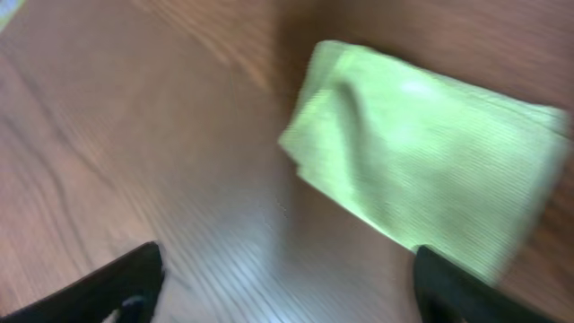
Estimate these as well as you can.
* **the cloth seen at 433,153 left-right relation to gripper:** right
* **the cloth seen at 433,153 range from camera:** 0.189 metres
